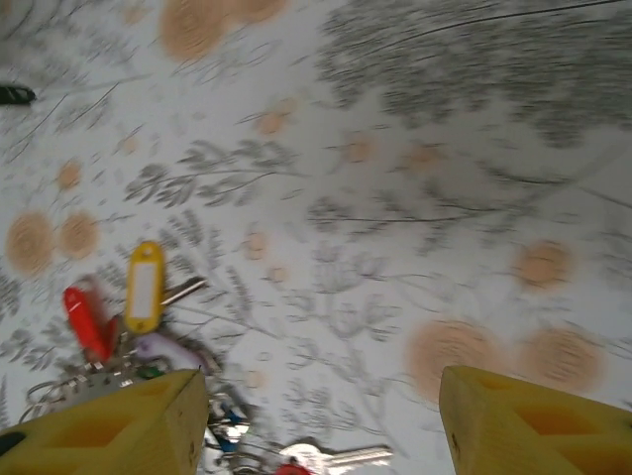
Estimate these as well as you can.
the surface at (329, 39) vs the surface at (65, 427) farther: surface at (329, 39)
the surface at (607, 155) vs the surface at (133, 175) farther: surface at (133, 175)
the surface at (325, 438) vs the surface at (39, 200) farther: surface at (39, 200)
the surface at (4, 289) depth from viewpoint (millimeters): 254
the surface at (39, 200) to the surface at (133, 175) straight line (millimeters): 76
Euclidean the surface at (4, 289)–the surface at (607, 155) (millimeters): 343
